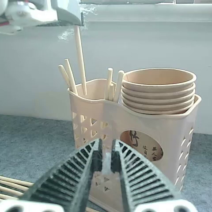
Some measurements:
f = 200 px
What's the camera's distance to the surface at column 41, row 71? [cm] Answer in JSON. Answer: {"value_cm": 51.2}
camera to the basket at column 180, row 128 longer than camera to the surface at column 17, row 45? Answer in JSON. Answer: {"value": false}
Going by depth from the camera, is the surface at column 187, row 147 the nearer one relative to the surface at column 199, row 149? Answer in JSON. Answer: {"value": true}
What is the distance between the basket at column 180, row 128 and the surface at column 17, row 45, measured point to point? [cm] Answer in JSON. Answer: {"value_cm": 46.4}
